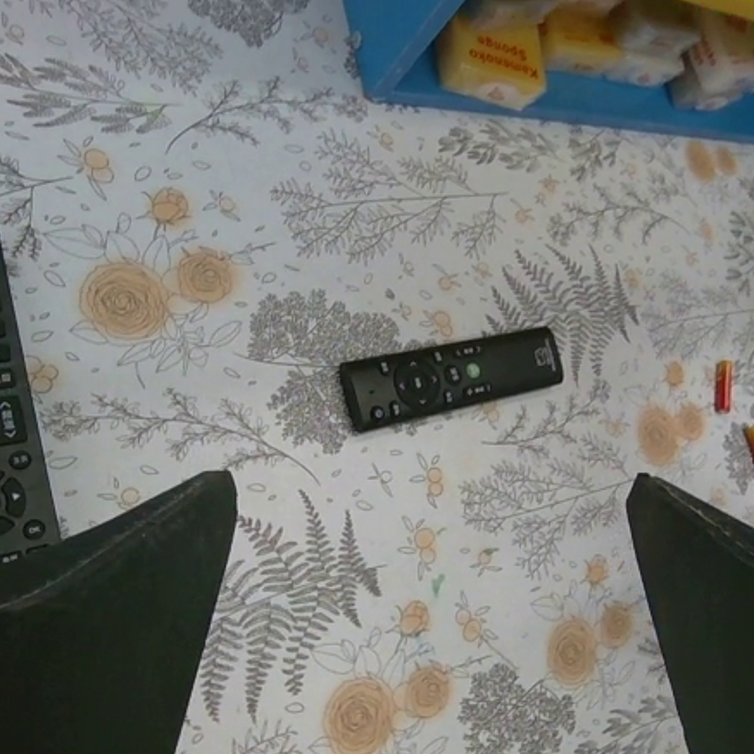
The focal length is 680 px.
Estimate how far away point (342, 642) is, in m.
0.346
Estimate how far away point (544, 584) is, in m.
0.420
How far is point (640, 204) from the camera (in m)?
0.537
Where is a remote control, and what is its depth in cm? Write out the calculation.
Location: (446, 377)
Edge pixels: (444, 346), (459, 406)
Size in the image = sqrt((459 - 444)^2 + (406 - 346)^2) = 62 px
True size: about 3.6 cm
Distance = focal length * true size / size in the image = 680 * 3.6 / 62 = 39.5 cm
